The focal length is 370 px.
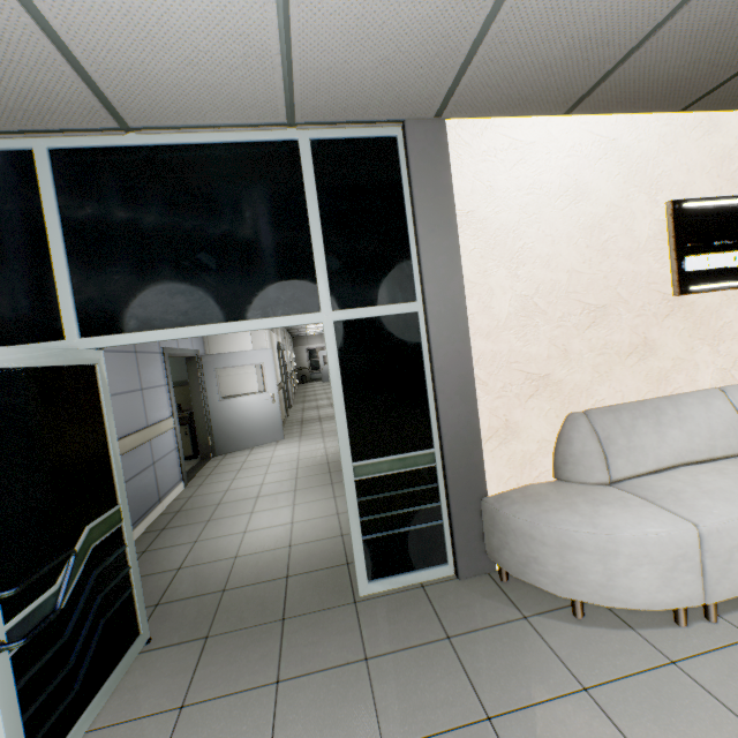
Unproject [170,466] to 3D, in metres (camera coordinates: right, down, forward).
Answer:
(-2.87, 1.41, 5.33)

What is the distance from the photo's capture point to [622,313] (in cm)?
289

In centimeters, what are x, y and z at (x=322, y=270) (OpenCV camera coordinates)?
(-32, -68, 255)

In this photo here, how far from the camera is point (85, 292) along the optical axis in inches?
92.3

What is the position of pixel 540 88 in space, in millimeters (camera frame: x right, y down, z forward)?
(1106, -1813, 2383)

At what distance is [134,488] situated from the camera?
13.9 ft

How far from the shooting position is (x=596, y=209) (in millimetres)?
2828

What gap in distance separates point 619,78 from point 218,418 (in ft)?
24.3

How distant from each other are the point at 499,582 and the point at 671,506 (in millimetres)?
1195

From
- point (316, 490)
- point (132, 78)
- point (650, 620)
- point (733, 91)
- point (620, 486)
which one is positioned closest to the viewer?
point (132, 78)

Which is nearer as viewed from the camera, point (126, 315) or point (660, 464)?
point (126, 315)

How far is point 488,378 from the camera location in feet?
8.95

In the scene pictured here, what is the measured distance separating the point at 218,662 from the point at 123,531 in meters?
1.01

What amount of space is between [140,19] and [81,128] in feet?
3.20

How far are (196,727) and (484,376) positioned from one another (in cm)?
259

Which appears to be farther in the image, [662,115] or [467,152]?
[662,115]

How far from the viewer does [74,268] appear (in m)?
2.33

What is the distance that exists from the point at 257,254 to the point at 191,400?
5659mm

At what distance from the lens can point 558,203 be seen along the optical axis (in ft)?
9.11

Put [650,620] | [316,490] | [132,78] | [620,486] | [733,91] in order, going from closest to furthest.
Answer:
[132,78]
[650,620]
[620,486]
[733,91]
[316,490]

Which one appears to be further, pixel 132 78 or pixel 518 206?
pixel 518 206

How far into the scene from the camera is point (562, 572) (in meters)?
2.16

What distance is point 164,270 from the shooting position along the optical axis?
2.41 meters
